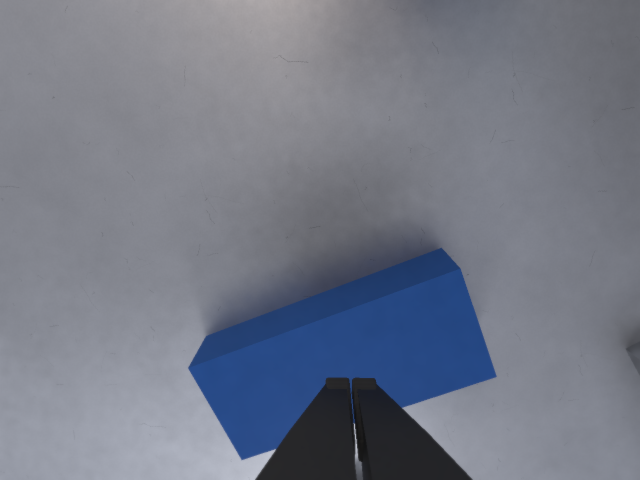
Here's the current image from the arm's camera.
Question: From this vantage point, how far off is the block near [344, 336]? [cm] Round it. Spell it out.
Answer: Eighteen centimetres.

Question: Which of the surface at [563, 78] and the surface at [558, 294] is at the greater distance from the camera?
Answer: The surface at [558, 294].

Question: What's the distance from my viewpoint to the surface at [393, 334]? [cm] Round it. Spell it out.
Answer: Eighteen centimetres.

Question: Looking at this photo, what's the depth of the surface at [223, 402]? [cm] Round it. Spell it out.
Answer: Nineteen centimetres.

